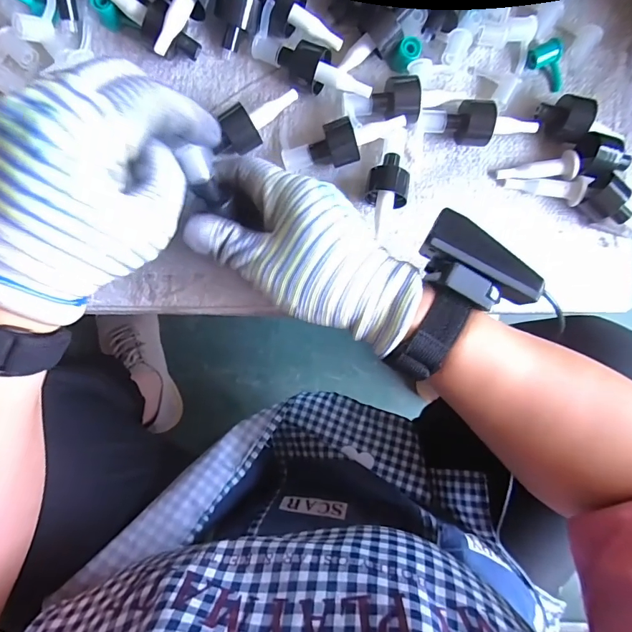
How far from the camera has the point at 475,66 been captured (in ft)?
1.048

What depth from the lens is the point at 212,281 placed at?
12.51 inches

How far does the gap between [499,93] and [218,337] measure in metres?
0.543

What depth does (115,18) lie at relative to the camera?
29.0cm

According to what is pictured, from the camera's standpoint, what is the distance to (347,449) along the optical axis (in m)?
0.389

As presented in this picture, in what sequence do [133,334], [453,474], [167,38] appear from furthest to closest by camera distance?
[133,334], [453,474], [167,38]

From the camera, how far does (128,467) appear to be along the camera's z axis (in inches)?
13.45

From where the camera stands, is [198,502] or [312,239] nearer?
[312,239]

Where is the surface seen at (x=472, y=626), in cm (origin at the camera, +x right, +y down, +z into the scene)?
(6.8, 13.5, 18.2)

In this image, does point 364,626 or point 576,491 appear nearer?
point 364,626

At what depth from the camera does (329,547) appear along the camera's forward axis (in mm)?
217

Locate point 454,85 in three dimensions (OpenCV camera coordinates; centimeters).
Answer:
(10.5, -17.4, 31.8)

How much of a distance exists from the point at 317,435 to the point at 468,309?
8.46 inches

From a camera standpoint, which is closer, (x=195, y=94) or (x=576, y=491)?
(x=576, y=491)

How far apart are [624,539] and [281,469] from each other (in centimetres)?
27.6

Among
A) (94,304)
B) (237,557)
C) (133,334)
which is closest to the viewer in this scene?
(237,557)

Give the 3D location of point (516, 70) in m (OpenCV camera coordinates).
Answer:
(0.153, -0.187, 0.320)

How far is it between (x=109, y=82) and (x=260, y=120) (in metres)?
0.123

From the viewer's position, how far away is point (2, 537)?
0.788ft

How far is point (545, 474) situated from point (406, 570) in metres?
0.103

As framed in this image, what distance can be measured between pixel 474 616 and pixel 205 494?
0.223 metres

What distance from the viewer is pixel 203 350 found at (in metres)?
0.717

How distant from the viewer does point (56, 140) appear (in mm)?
170
